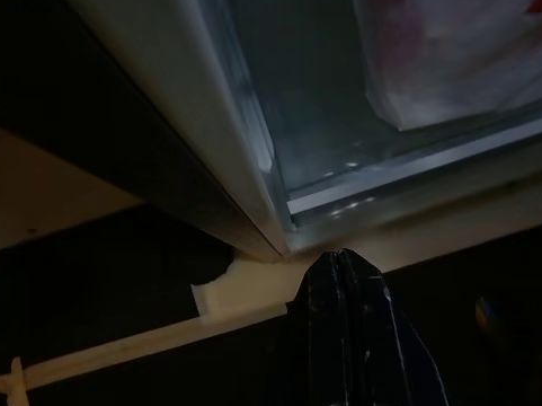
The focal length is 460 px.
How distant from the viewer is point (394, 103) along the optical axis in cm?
33.4

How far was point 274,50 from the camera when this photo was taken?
377 mm

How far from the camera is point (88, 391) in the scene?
2.033ft

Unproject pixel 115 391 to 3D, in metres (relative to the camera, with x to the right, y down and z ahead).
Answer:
(-0.209, 0.254, 0.618)

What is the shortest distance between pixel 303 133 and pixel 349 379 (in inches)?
12.40

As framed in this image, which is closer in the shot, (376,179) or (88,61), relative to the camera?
(88,61)

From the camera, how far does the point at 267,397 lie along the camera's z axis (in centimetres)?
7.0

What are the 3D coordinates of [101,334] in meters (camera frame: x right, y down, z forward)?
(-0.231, 0.180, 0.632)

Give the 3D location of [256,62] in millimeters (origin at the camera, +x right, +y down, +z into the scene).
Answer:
(-12, -116, 379)

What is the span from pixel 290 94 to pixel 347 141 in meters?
0.061

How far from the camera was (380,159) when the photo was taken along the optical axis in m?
0.363

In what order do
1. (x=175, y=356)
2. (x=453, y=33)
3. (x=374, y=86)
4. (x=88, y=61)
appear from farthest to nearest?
(x=175, y=356), (x=374, y=86), (x=453, y=33), (x=88, y=61)

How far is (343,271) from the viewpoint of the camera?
9.1 centimetres

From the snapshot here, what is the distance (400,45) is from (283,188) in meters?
0.135

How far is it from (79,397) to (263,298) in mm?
279

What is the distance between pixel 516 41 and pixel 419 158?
0.106 metres

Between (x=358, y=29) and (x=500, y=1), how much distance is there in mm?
101

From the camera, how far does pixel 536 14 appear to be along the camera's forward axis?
27.9 cm

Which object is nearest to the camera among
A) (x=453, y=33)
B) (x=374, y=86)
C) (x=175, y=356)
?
(x=453, y=33)

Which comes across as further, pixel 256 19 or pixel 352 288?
pixel 256 19

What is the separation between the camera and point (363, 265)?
0.093m

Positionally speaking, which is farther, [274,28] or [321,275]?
[274,28]

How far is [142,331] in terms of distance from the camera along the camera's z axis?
629 mm
